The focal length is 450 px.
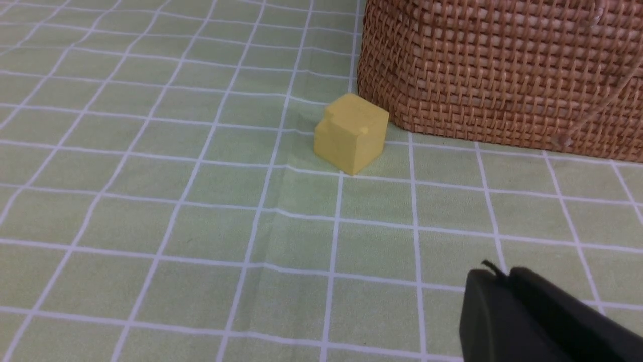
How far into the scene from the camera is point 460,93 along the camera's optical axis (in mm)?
308

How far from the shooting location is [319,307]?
0.234 metres

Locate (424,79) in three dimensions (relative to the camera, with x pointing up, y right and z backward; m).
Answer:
(0.072, 0.067, -0.305)

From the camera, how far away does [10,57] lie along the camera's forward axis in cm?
37.8

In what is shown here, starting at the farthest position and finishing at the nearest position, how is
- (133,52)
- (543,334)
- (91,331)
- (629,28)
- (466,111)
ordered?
1. (133,52)
2. (466,111)
3. (629,28)
4. (91,331)
5. (543,334)

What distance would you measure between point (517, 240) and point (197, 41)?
31.8 cm

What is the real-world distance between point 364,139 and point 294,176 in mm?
52

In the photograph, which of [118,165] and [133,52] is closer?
[118,165]

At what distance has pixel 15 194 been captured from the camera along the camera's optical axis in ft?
0.894

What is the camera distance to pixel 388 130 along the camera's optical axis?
338 mm

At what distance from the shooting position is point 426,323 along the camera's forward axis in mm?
232

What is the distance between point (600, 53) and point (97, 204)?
1.037 feet

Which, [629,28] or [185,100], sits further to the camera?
[185,100]

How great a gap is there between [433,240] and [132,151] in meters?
0.205

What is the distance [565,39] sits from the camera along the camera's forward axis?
275 mm

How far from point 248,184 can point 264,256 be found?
0.188 feet

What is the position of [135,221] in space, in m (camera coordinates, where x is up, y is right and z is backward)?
(-0.020, -0.110, -0.264)

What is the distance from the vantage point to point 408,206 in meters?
0.287

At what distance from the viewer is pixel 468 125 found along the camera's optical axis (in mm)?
325

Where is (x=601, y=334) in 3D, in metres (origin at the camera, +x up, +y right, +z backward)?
(-0.027, 0.050, -0.083)

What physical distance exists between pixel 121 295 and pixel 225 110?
6.43 inches

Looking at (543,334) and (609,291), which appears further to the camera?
(609,291)

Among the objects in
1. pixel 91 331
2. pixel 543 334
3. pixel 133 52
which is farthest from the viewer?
pixel 133 52
